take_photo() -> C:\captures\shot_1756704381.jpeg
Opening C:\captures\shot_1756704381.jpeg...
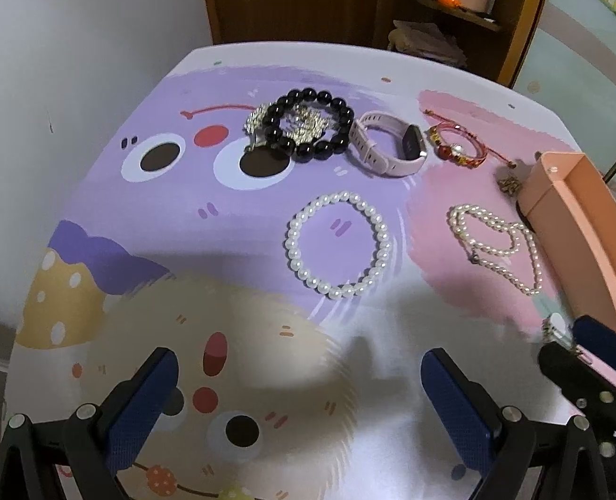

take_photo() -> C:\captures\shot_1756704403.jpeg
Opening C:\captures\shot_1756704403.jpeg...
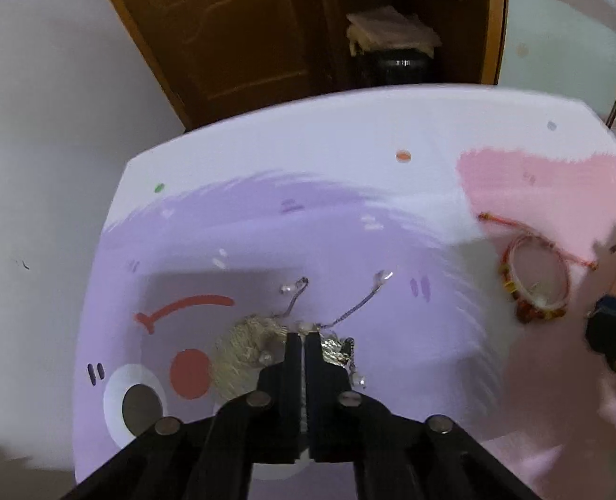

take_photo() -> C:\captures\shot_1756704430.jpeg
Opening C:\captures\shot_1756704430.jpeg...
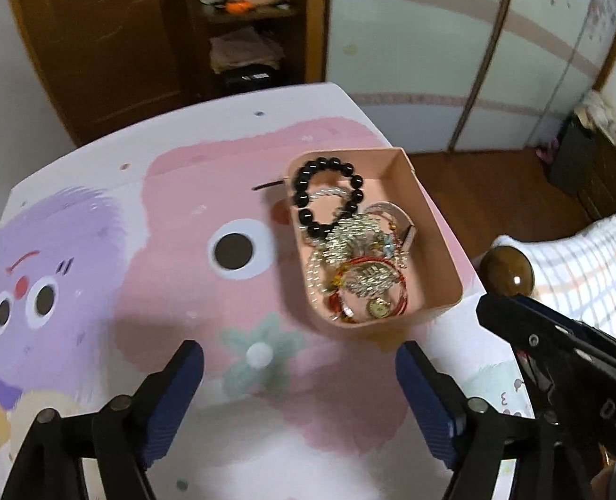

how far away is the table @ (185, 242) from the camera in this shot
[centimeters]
28.2 cm
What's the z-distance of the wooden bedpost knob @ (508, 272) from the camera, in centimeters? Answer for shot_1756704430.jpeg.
38.8 cm
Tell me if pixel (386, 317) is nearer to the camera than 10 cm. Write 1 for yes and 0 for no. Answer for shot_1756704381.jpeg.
0
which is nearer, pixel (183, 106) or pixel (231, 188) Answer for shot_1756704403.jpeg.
Pixel (231, 188)
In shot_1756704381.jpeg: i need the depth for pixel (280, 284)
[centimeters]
17.5 cm
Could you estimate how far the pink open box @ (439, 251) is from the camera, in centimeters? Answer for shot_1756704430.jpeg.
23.9 cm
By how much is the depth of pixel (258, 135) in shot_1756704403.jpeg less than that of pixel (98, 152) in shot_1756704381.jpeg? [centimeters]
45.7 cm
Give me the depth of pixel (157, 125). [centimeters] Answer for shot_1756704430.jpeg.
39.7 cm
